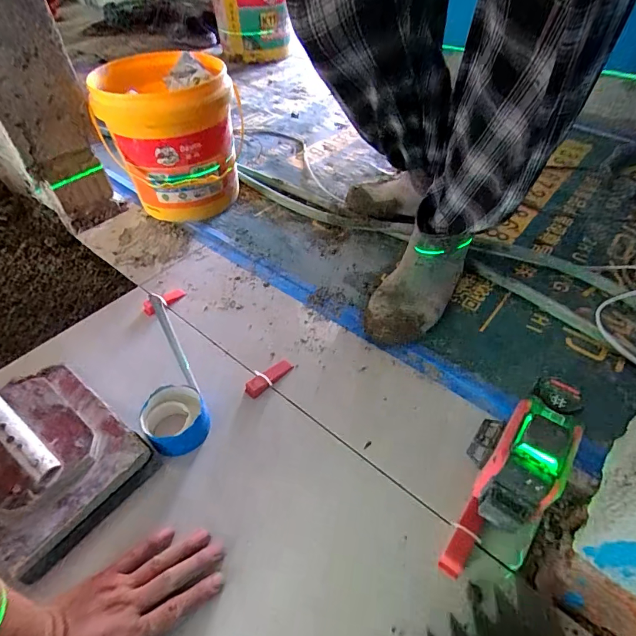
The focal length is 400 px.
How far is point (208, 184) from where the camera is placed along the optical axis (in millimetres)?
761

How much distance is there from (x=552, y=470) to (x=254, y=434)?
32.9cm

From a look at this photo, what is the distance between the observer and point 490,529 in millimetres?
423

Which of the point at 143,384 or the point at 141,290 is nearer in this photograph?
the point at 143,384

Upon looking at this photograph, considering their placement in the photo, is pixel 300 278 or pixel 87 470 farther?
pixel 300 278

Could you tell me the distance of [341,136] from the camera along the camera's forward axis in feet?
3.541

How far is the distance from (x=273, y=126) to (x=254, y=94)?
0.246 metres

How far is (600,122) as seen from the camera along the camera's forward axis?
1058 mm

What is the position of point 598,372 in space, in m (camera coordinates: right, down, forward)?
(0.392, 0.076, 0.564)

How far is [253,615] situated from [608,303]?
0.654 m

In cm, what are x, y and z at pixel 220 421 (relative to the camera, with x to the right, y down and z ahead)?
(-12.6, 13.4, 52.0)

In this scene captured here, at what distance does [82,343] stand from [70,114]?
1.311ft

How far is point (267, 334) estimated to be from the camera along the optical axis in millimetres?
618

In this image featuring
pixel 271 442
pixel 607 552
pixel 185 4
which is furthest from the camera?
pixel 185 4

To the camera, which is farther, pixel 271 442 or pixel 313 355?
pixel 313 355

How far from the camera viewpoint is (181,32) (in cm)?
155.0

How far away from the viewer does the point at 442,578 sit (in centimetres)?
39.8

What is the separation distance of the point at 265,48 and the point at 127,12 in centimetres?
77.1

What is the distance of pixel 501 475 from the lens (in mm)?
385

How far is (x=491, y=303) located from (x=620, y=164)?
2.118ft

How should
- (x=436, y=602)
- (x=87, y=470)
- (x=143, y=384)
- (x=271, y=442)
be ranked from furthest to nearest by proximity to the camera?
(x=143, y=384) > (x=271, y=442) > (x=87, y=470) > (x=436, y=602)

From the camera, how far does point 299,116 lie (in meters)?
1.152

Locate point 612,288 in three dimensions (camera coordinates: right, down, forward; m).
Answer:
(0.482, -0.048, 0.659)
